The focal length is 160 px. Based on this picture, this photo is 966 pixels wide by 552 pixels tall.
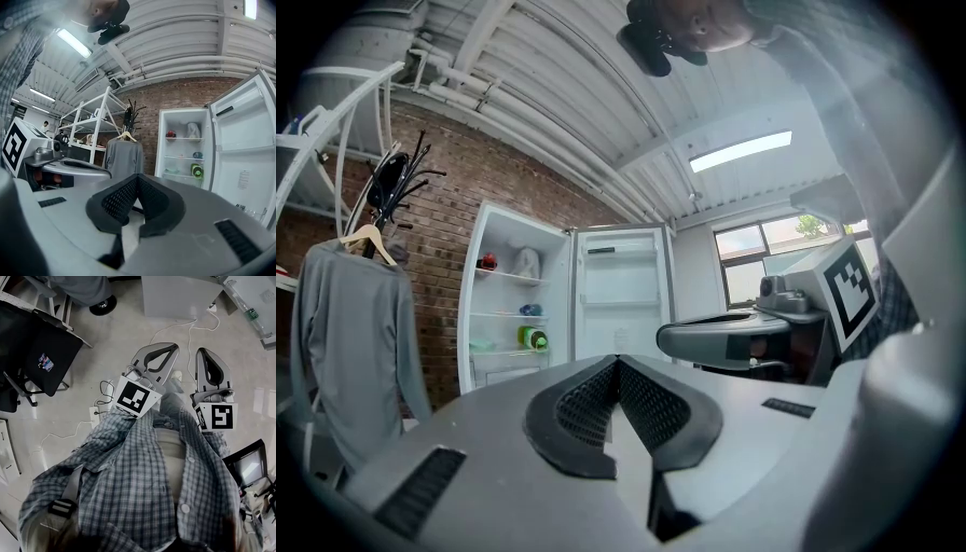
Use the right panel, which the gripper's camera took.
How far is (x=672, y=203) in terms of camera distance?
2.73 meters

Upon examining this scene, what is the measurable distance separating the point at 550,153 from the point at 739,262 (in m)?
3.48

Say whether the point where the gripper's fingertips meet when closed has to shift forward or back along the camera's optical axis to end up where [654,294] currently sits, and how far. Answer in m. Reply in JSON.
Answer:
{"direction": "forward", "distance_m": 0.597}

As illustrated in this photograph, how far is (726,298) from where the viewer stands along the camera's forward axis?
106.97 inches

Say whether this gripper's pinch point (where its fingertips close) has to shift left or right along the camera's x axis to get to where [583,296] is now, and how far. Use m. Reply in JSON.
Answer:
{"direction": "left", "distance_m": 0.171}

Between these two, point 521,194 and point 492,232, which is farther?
point 521,194

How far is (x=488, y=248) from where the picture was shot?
0.81 meters

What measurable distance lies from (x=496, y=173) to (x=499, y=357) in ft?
4.53

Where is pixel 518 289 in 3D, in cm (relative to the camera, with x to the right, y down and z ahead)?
(-66.4, 10.0, 97.6)

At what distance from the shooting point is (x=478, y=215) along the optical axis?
510 millimetres

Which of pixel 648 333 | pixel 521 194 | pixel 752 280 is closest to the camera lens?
pixel 648 333

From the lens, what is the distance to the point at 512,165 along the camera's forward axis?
1.15m

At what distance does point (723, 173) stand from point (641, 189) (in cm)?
132.2

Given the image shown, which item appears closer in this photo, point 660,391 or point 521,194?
point 660,391

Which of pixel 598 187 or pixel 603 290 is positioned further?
pixel 598 187

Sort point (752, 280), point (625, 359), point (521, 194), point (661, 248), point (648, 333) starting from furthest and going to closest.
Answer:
point (752, 280), point (521, 194), point (661, 248), point (648, 333), point (625, 359)

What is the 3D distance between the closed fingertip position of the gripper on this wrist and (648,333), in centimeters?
61.4

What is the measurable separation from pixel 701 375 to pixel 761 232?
12.491 ft

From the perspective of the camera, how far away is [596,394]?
77 millimetres

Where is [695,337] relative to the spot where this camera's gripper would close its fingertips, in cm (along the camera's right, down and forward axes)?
(5.2, -0.5, 0.4)

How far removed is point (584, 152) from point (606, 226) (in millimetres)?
1104

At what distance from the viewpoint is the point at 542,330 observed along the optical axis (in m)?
0.87

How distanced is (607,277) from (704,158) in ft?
5.55

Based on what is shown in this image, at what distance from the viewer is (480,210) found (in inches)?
20.41

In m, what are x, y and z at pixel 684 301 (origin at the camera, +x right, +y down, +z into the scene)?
(1.284, 0.526, 3.022)

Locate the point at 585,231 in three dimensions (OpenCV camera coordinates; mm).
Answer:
(-174, -226, 821)

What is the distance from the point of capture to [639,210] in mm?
2447
